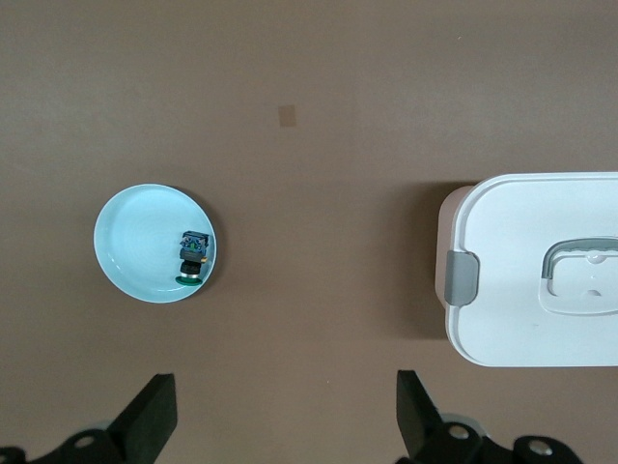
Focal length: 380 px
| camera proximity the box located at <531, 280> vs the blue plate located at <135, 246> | the box |
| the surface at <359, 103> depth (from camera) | 0.539 m |
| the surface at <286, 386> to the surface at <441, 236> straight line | 0.356 m |
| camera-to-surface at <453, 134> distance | 0.548 m |
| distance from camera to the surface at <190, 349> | 0.620 m |
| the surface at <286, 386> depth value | 0.634 m |
